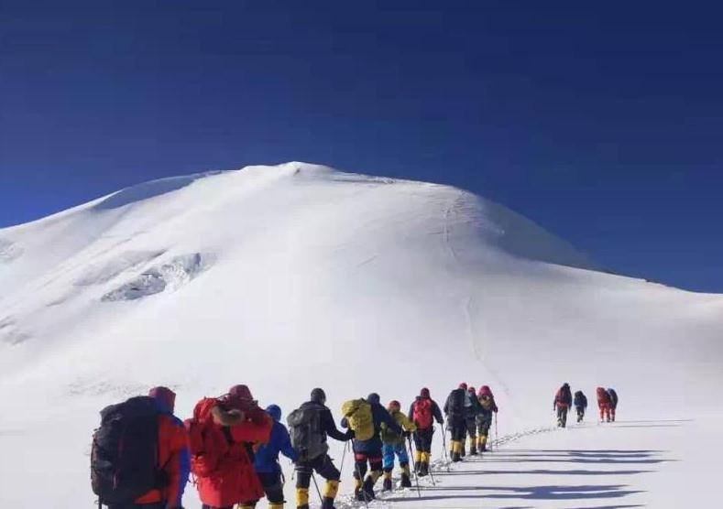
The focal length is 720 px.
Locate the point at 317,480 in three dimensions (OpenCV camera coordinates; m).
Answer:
(-1.07, 5.50, 17.61)

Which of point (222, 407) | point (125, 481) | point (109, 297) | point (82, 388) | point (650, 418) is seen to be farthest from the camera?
point (109, 297)

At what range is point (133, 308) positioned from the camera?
66.5m

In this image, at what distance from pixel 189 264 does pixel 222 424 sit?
67366mm

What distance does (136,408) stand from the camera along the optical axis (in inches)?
218

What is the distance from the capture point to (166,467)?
18.5 ft

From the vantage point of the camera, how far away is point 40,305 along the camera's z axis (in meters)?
72.9

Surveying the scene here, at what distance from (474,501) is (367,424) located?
2.00 metres

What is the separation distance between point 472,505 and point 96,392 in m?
39.3

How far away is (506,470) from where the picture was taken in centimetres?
1473

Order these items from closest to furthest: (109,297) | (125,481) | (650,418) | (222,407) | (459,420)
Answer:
(125,481) → (222,407) → (459,420) → (650,418) → (109,297)

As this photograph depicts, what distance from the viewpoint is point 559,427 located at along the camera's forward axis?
26250 millimetres

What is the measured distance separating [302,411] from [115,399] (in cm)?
3677

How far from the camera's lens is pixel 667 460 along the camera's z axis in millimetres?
14930

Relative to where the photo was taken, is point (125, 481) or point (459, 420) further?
point (459, 420)

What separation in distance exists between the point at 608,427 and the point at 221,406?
21.8 m

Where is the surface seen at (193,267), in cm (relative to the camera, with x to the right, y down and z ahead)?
(-1651, 131, 7119)

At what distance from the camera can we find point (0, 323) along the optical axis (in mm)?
70000

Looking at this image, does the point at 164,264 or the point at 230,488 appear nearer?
the point at 230,488

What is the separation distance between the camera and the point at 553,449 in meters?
18.4

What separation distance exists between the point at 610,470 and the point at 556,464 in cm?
136

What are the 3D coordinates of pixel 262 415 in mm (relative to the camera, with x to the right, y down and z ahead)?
(-929, 1510, 6785)

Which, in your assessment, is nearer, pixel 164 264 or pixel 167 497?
pixel 167 497
